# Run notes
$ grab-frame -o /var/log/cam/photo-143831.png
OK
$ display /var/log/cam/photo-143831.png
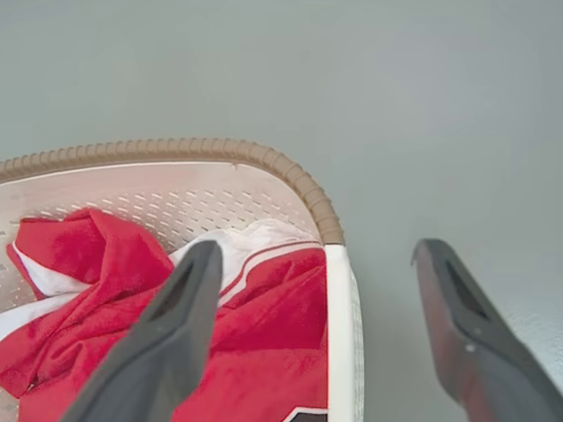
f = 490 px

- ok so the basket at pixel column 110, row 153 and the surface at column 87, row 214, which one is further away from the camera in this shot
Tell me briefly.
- Probably the surface at column 87, row 214.
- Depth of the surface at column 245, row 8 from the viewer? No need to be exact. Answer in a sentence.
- It's 46 centimetres away.
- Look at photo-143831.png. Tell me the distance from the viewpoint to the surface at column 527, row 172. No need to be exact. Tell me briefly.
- About 33 centimetres.
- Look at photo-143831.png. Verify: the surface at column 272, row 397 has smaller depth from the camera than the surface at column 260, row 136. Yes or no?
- yes
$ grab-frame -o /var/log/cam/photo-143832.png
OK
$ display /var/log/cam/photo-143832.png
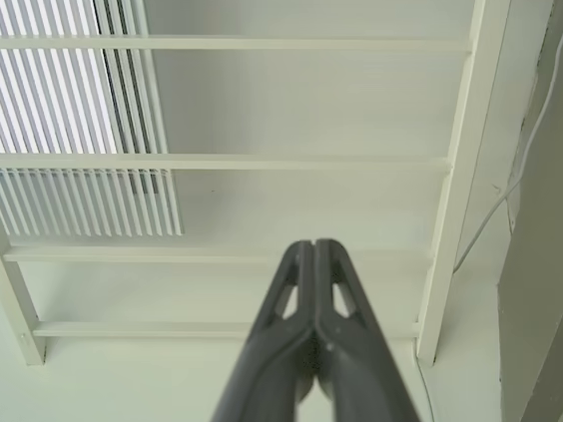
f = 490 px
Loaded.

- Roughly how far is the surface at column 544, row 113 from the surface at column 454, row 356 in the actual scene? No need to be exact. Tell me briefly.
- Roughly 54 centimetres.
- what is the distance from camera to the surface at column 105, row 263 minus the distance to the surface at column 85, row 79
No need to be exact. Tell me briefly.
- Roughly 21 centimetres farther from the camera.
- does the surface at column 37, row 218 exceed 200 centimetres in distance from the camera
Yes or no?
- no
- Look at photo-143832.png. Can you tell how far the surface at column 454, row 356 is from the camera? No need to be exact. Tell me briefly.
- About 105 centimetres from the camera.
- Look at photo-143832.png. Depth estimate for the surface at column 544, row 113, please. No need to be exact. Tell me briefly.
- Close to 87 centimetres.
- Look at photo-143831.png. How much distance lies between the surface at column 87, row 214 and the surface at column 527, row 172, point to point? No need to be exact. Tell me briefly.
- approx 30 centimetres
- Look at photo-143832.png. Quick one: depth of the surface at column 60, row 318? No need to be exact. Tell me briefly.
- Depth: 108 centimetres.
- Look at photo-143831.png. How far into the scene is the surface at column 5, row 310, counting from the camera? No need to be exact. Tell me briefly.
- Approximately 34 centimetres.
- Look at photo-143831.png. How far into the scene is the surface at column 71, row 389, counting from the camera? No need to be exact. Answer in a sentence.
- It's about 31 centimetres away.
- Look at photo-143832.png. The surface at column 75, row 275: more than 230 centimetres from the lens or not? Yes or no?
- no
